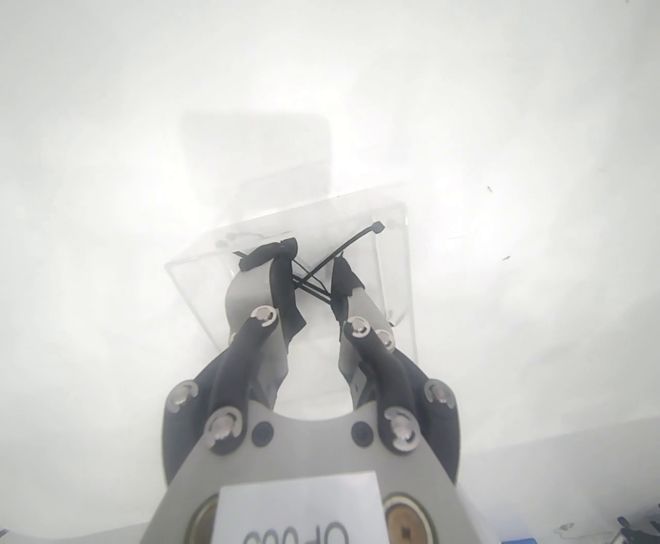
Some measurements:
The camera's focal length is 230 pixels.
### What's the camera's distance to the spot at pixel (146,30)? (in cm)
8.9

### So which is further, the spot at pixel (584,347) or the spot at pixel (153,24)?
spot at pixel (584,347)

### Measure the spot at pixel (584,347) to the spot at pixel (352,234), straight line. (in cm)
20.9

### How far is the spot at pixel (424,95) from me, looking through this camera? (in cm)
10.2

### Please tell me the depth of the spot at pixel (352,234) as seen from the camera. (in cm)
12.8

